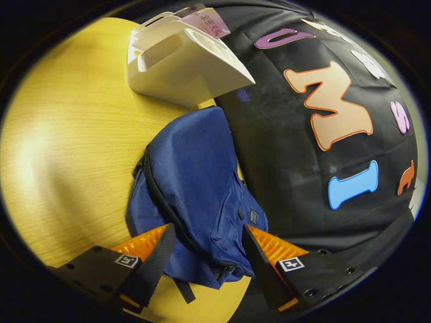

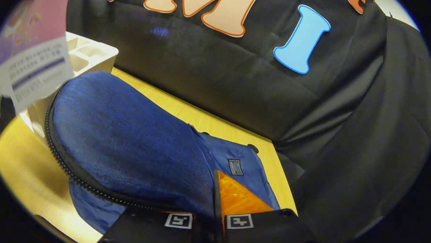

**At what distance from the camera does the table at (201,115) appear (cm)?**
57.0 centimeters

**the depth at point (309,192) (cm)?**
65.7 centimeters

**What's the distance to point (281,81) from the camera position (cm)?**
49.2 centimeters

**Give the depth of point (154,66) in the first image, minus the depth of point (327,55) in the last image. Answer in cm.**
-28.0 centimeters

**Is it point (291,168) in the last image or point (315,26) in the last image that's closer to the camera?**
point (315,26) in the last image

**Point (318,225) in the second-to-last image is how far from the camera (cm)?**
44.1 centimeters

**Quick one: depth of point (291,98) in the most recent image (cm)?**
52.8 centimeters

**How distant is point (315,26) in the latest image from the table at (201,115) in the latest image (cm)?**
57.6 centimeters

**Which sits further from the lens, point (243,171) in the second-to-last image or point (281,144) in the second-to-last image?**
point (243,171) in the second-to-last image

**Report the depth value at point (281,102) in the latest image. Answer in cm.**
54.1 centimeters

